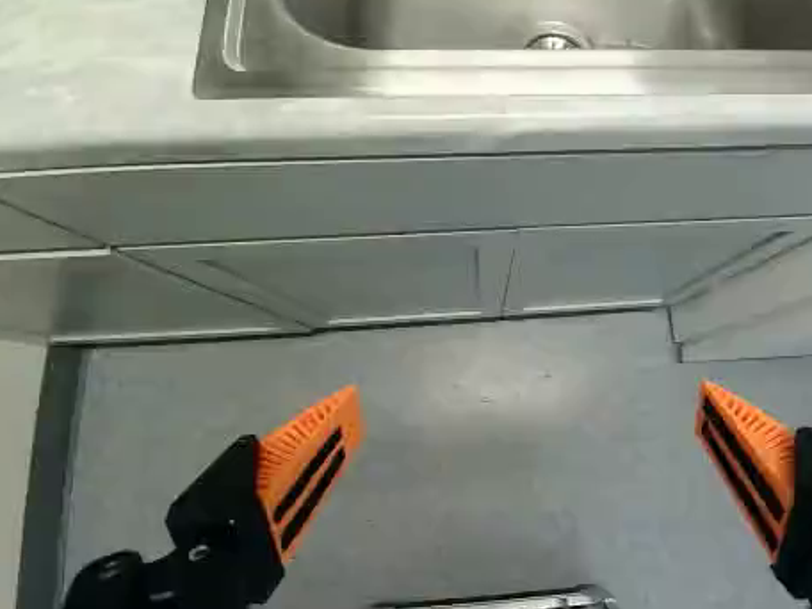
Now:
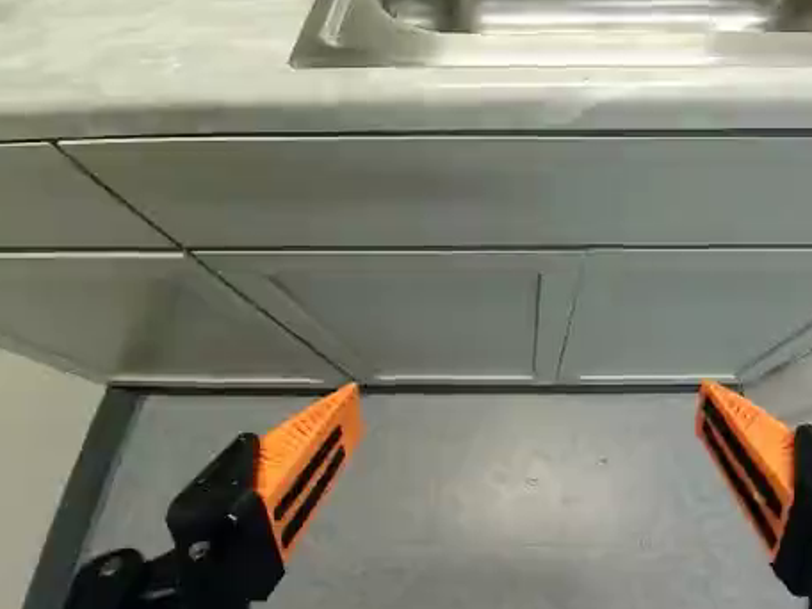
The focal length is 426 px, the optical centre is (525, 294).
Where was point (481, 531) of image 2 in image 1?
[443, 445]
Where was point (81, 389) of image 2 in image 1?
[25, 354]
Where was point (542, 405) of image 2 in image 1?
[491, 333]
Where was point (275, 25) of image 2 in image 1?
[168, 37]
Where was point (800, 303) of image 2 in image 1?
[713, 252]
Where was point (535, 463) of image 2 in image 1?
[487, 385]
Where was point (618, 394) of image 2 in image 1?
[560, 318]
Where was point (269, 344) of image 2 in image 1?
[214, 307]
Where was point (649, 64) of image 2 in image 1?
[565, 92]
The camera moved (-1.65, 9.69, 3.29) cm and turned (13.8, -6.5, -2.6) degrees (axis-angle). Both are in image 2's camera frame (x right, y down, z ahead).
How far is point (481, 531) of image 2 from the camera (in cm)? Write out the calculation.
In image 1: (443, 445)
Lens distortion: small
Corrected for the turn = (443, 445) rotated by (-13.8, 6.5, 2.6) degrees = (475, 567)
Disparity in y = 567 - 531 = 36 px
Pixels from centre = 567 - 294 = 273 px
Depth = (focal length · move down - pixels from centre · move ahead) / disparity = (426 · 9.69 - 273 · 3.29) / 36 = (4127.94 - 898.17) / 36 = 3229.77 / 36 = 89.7 cm
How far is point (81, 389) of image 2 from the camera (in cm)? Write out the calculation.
In image 1: (25, 354)
Lens distortion: too large to triangulate
Estimated depth ≈ 91.8 cm
